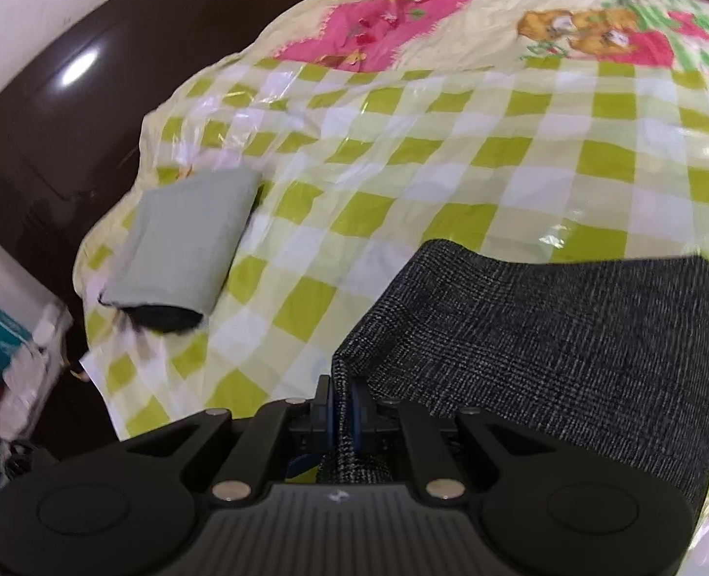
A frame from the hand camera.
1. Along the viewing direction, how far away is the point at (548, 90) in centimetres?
34.7 cm
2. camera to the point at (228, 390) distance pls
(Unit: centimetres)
30.8 cm
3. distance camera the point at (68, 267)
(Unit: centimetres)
64.7 cm
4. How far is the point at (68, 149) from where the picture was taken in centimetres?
60.0 cm
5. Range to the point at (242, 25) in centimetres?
78.9 cm
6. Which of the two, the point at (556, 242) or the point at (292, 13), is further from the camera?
The point at (292, 13)
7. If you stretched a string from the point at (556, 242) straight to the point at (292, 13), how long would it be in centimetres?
87.3 cm
